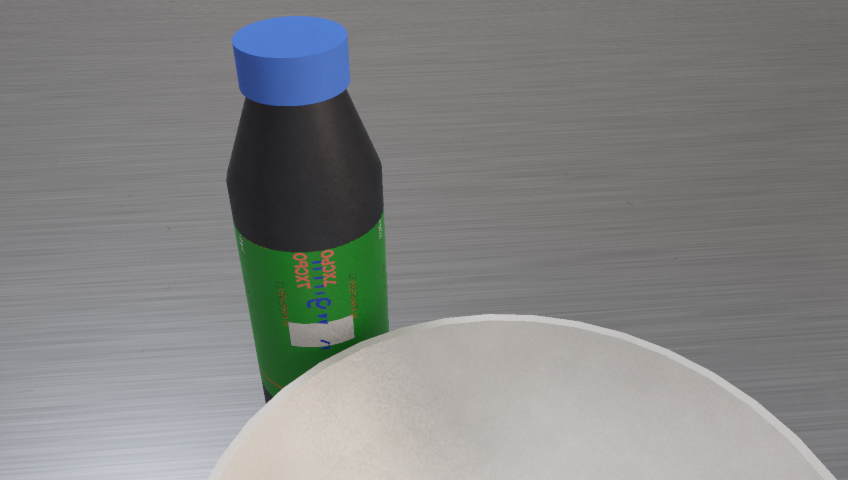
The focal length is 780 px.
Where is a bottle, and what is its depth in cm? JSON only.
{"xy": [305, 199], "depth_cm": 20.9}
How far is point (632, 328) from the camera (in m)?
0.309
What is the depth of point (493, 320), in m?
0.245
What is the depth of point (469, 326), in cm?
24.5
